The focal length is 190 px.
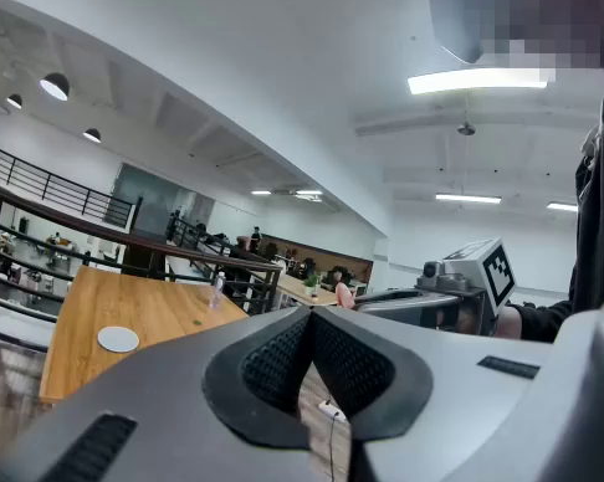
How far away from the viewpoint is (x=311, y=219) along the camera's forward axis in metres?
5.341

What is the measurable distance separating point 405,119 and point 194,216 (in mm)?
6153

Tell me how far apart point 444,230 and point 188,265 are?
535.1 centimetres

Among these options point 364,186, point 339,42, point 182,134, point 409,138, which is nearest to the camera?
point 339,42

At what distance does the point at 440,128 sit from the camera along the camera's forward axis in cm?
181.2

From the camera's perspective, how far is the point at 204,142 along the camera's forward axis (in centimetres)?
423.3

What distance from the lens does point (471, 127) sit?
1.118 m

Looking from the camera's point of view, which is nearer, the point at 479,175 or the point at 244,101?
the point at 244,101

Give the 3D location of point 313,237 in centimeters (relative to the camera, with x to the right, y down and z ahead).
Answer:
(32.3, -8.1, 519.9)

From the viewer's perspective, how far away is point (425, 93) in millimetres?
1449

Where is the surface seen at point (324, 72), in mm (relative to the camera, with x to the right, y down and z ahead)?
(233, -1872, 1611)

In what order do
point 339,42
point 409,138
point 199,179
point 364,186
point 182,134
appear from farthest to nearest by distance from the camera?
1. point 199,179
2. point 182,134
3. point 364,186
4. point 409,138
5. point 339,42

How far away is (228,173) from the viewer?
583.3 centimetres

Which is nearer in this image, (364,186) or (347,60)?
(347,60)

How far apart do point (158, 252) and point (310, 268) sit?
4161 millimetres

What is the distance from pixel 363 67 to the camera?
55.85 inches

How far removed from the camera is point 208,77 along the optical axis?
978 millimetres

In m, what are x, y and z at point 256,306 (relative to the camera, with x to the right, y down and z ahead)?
(-0.494, 0.715, 2.022)

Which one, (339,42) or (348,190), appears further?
(348,190)

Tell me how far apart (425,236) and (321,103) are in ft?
10.685

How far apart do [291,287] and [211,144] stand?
4350 millimetres

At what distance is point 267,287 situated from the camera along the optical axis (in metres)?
1.873

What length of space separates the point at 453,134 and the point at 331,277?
2.902 metres
